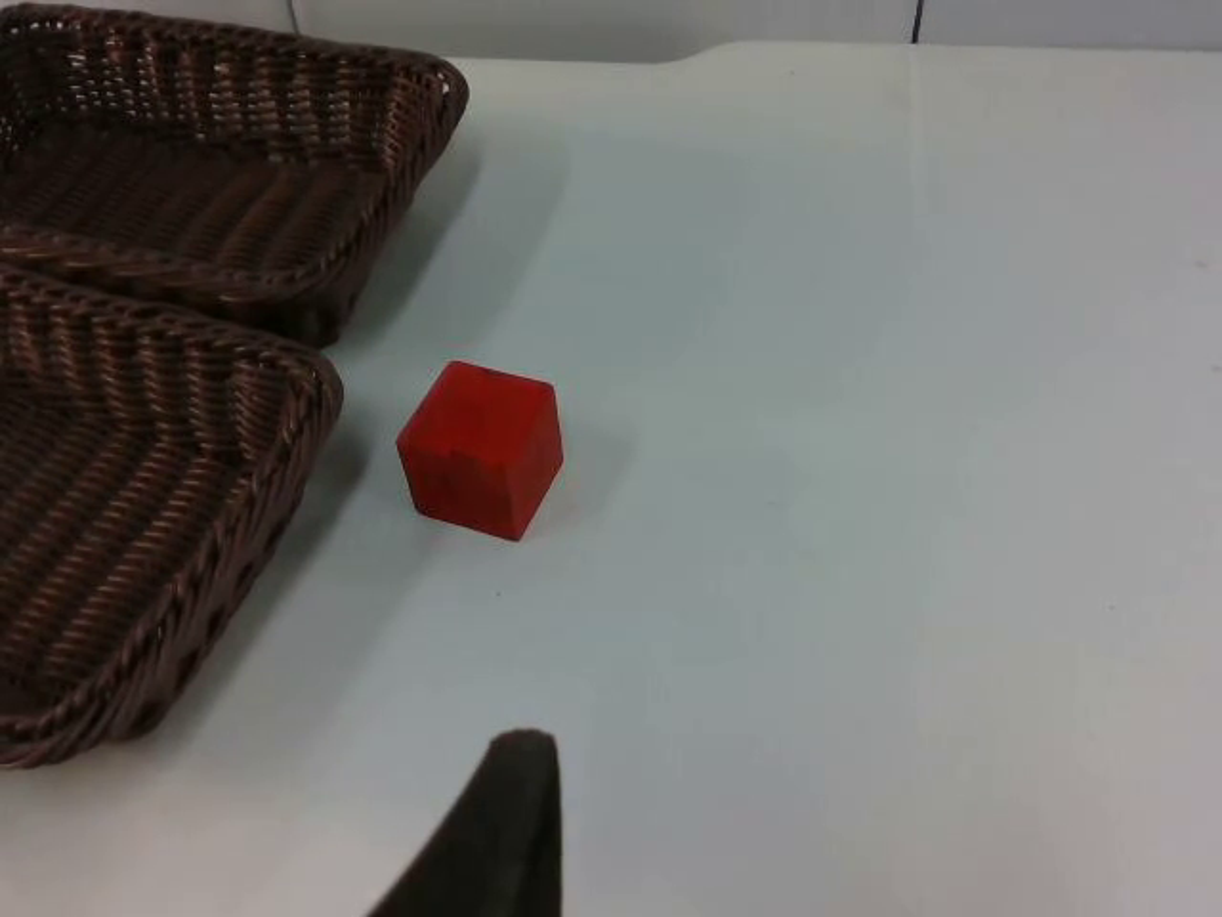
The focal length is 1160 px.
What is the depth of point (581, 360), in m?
0.556
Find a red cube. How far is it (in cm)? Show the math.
Pixel: (484, 447)
Edges: (459, 524), (502, 373)
Apparent size = sqrt((502 - 459)^2 + (524 - 373)^2) = 157 px
Real size: about 6.6 cm
Distance = focal length * real size / apparent size = 1160 * 6.6 / 157 = 48.8 cm
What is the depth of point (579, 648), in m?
0.453
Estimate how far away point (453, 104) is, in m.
0.583
